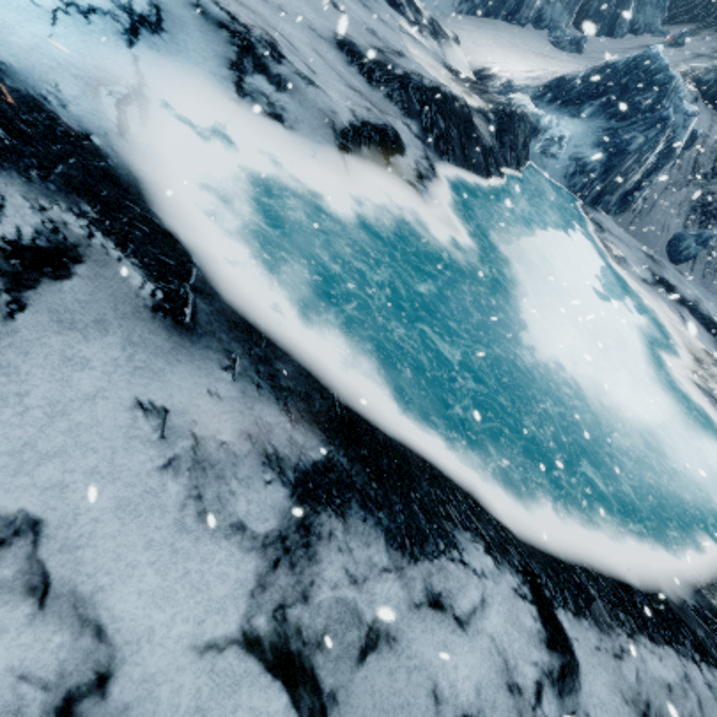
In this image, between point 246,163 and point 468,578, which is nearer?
point 468,578

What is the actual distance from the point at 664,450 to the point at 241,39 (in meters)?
10.3

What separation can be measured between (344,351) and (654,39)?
41.6 meters

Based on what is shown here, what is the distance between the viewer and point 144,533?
2.95 m

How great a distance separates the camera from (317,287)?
647cm

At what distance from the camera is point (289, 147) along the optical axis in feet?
25.5

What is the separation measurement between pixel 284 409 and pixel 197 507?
1.17 meters

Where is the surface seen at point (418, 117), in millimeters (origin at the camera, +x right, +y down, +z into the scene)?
(1363, -5528, 12447)

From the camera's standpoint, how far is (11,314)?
3001 millimetres

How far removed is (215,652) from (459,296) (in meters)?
7.07

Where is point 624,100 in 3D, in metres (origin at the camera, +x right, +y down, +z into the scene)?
(11.59, -11.42, 24.46)

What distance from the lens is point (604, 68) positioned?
953 inches

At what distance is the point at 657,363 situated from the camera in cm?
1436

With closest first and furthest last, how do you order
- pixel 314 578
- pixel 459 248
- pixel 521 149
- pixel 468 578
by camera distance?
pixel 314 578 < pixel 468 578 < pixel 459 248 < pixel 521 149

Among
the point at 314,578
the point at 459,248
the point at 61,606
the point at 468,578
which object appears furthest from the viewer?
the point at 459,248

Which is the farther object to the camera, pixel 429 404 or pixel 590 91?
pixel 590 91

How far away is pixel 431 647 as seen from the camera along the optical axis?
12.4ft

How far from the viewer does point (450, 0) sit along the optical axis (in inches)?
1169

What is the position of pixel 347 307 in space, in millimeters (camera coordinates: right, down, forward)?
(-142, -633, 6655)

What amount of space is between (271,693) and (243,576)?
0.54 meters

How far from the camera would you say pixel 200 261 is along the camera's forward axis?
493 centimetres

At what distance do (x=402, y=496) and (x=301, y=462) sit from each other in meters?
0.94

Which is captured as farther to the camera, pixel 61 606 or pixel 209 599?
pixel 209 599
